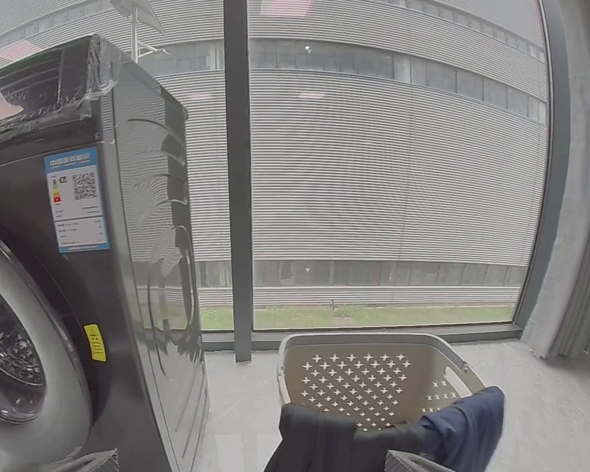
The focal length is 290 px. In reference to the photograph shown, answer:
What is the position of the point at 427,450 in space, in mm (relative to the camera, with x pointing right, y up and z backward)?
(220, -311, -351)

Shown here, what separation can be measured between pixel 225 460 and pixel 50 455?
436 mm

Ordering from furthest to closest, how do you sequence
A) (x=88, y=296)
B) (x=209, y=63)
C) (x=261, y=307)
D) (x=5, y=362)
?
(x=261, y=307) > (x=209, y=63) > (x=5, y=362) > (x=88, y=296)

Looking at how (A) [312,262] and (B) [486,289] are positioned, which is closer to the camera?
(A) [312,262]

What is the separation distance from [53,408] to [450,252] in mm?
1431

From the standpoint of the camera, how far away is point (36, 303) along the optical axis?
229mm

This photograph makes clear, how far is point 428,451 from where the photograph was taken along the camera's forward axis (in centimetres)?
35.2

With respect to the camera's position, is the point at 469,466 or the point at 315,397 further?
the point at 315,397

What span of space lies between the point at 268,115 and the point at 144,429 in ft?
3.305

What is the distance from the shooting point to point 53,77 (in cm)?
22.4

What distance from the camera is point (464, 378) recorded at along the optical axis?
1.612 feet

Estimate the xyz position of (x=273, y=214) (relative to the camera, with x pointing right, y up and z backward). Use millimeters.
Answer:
(-79, 83, -1091)

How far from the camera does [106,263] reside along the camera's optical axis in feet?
0.893

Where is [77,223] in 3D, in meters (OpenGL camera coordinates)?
(-0.227, 0.025, -0.259)

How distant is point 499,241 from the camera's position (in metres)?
1.278

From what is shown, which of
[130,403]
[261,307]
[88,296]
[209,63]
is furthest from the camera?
[261,307]

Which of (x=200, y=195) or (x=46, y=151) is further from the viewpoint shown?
(x=200, y=195)

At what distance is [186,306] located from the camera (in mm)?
543

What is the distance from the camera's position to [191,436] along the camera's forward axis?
49.4cm

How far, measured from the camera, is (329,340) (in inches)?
23.26

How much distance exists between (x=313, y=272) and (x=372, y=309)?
1.062 feet

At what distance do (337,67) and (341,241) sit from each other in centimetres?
64.8

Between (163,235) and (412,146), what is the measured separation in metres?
1.021
